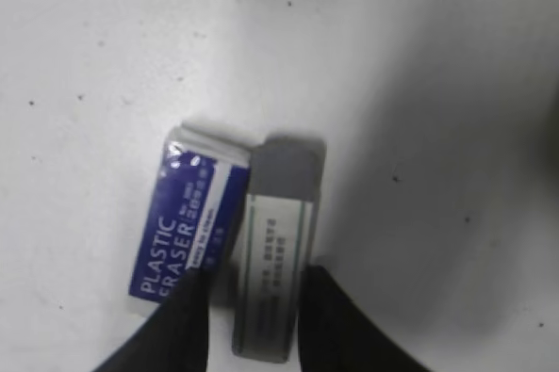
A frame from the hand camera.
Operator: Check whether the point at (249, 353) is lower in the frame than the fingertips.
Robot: yes
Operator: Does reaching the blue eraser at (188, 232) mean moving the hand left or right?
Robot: left
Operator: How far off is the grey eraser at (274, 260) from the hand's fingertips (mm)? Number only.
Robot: 22
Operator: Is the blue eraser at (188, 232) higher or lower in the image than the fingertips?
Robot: higher
